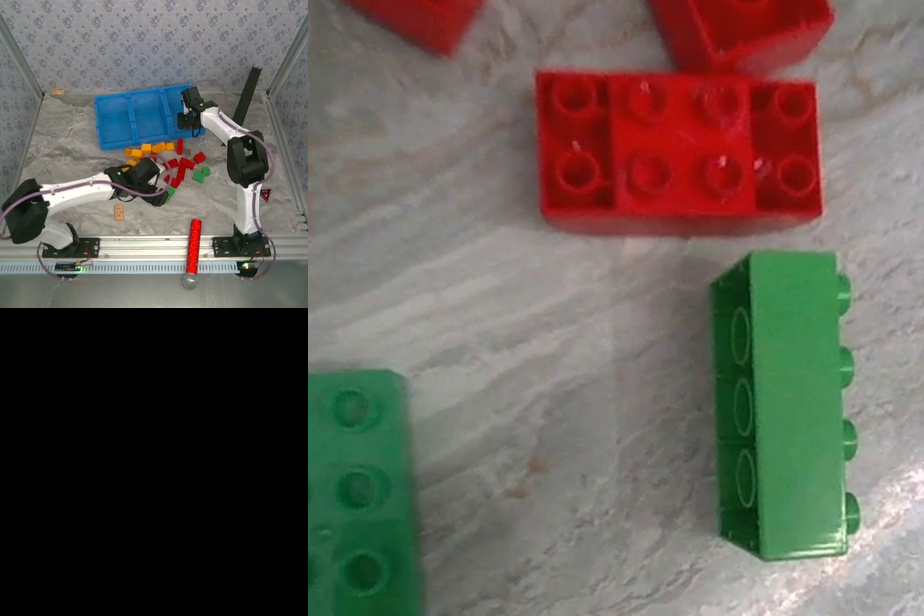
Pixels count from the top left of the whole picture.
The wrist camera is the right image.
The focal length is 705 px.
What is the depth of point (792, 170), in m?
0.157
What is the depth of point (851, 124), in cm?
18.1
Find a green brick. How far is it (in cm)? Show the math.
Position in the image: (785, 406)
Opposite edges: (778, 250), (789, 558)
Span in the image = sqrt((789 - 778)^2 + (558 - 250)^2) = 308 px
Physical span ≈ 6.3 cm
Distance from the camera = focal length * physical span / span in the image = 705 * 6.3 / 308 = 14.4 cm
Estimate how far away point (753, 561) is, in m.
0.174
